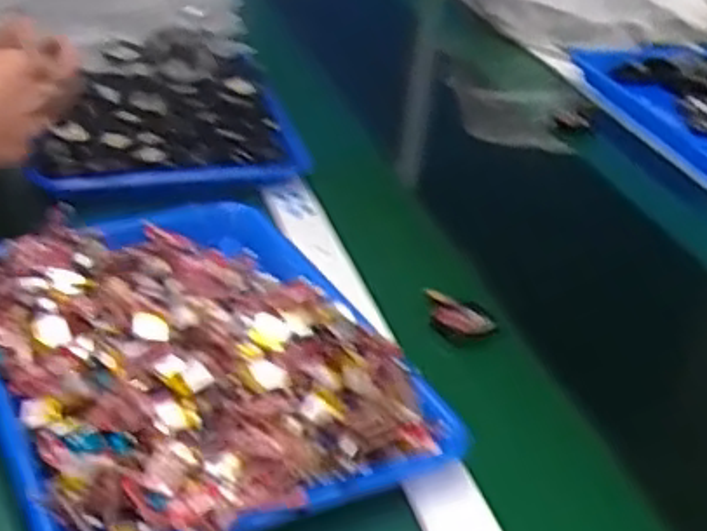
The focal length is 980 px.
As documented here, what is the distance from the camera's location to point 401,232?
1.496 metres

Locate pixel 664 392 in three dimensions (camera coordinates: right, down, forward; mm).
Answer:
(499, 204, 1601)

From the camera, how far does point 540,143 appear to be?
139.1cm

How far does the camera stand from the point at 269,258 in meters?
0.759

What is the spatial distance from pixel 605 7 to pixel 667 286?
1.530ft

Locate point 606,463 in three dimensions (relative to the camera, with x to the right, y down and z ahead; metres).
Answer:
(0.164, 0.129, 0.645)

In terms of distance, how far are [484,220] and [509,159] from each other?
0.171m

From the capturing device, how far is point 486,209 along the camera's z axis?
1680mm

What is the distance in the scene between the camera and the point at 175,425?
53.3cm

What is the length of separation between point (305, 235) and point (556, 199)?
0.807m

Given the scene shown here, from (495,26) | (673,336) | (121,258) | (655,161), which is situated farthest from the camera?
(673,336)

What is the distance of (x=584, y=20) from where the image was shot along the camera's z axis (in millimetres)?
1318

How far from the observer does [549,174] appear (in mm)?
1516

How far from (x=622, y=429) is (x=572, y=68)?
2.365ft

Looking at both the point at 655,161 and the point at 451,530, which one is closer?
the point at 451,530

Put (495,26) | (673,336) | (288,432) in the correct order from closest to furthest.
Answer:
(288,432) < (495,26) < (673,336)

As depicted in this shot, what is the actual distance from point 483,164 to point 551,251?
0.648ft

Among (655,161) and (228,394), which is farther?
(655,161)

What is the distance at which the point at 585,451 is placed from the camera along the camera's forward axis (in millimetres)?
652

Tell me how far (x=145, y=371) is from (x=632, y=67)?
0.784m

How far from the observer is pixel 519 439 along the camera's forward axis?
0.677 meters

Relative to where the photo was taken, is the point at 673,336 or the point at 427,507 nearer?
the point at 427,507

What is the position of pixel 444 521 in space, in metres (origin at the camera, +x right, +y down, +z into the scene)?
(0.050, 0.139, 0.539)
